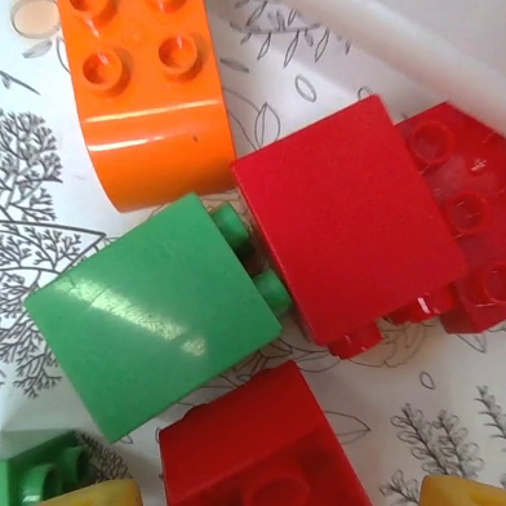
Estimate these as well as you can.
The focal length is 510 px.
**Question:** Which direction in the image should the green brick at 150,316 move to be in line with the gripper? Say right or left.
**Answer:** Right

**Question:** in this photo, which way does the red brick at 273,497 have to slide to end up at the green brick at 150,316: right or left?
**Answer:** Left

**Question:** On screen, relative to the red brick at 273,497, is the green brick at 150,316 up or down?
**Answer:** Up

